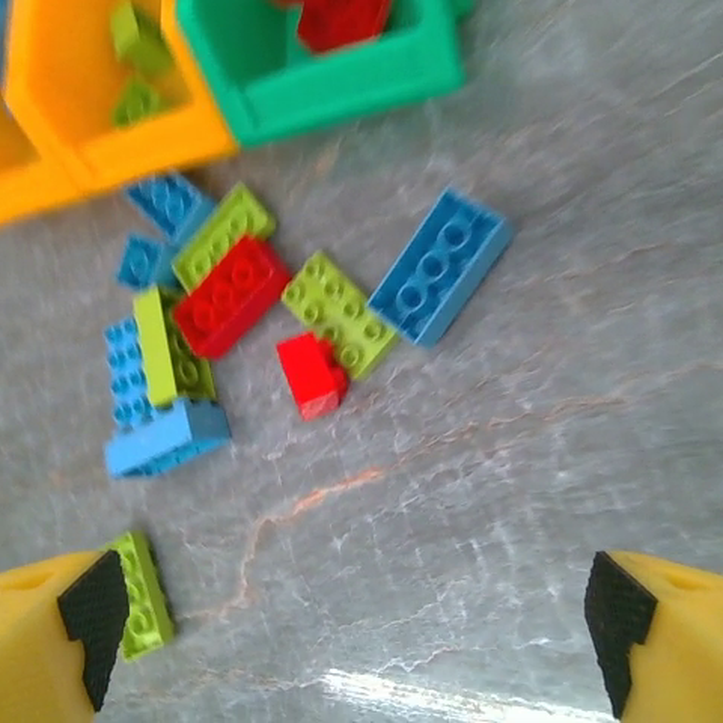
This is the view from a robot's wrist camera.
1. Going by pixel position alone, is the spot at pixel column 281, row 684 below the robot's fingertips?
Yes
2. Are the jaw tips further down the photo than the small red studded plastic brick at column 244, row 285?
Yes
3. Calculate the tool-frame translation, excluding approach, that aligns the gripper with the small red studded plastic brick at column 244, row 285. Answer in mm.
Left by 56 mm; down by 28 mm
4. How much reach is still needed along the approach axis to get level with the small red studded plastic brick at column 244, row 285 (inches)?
Roughly 9 in
